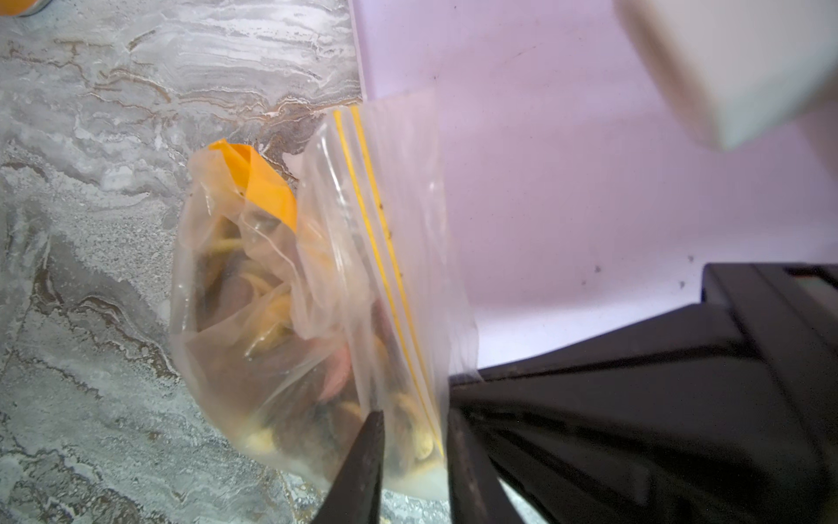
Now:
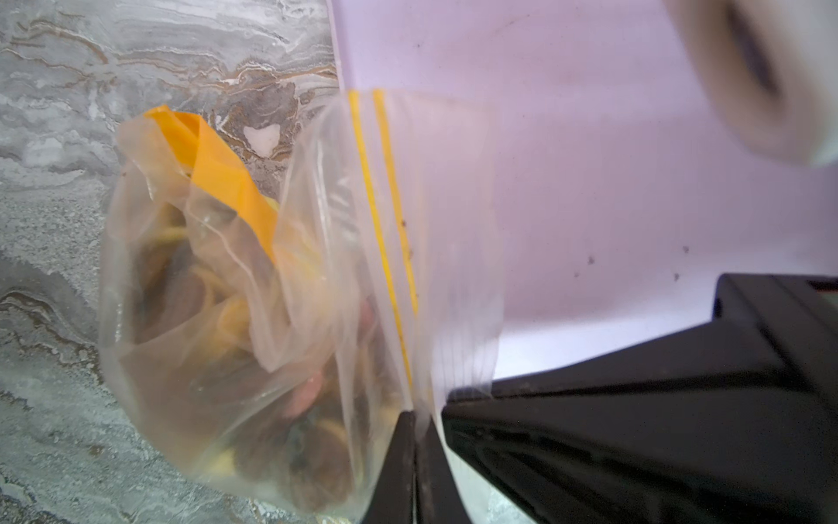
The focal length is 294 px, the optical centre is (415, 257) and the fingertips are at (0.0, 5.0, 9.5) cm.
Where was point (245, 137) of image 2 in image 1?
[284, 161]
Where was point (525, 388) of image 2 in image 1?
[513, 371]
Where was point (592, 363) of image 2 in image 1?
[576, 346]
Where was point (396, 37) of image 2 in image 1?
[416, 70]
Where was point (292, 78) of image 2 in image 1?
[324, 110]
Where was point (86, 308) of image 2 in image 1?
[148, 310]
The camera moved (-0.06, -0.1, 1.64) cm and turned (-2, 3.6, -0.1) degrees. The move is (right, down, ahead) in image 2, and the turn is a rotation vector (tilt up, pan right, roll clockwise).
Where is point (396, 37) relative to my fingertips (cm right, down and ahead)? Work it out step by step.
In image 1: (416, 70)
Lens distortion: small
Corrected for the turn = (416, 70) rotated by (2, -3.6, 0.1) degrees = (398, 55)
Shift in y = 55 − 37 = 18 px
Pixels from centre = 55 − 257 = -202 px
Depth = (focal length × move down − pixels from centre × move ahead) / shift = (294 × (-0.1) − (-202) × 1.64) / 18 = (-29.4 − (-331.28)) / 18 = 301.88 / 18 = 16.8 cm
Right of the camera ≈ -1.1 cm
Down from the camera ≈ -11.8 cm
From the fingertips = (right, down, depth) − fingertips = (-1.1, -11.8, 16.8) − (0.0, 5.0, 9.5) = (-1.1, -16.8, 7.3) cm
Between the fingers? no
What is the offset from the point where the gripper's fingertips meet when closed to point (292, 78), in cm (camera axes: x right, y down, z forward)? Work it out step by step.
In image 1: (324, 110)
Lens distortion: small
Corrected for the turn = (324, 110) rotated by (2, -3.6, 0.1) degrees = (302, 93)
Shift in y = 93 − 78 = 15 px
Pixels from centre = 93 − 257 = -164 px
Depth = (focal length × move down − pixels from centre × move ahead) / shift = (294 × (-0.1) − (-164) × 1.64) / 15 = (-29.4 − (-268.96)) / 15 = 239.56 / 15 = 16.0 cm
Right of the camera ≈ -6.7 cm
Down from the camera ≈ -9.1 cm
From the fingertips = (right, down, depth) − fingertips = (-6.7, -9.1, 16.0) − (0.0, 5.0, 9.5) = (-6.7, -14.1, 6.5) cm
Between the fingers? no
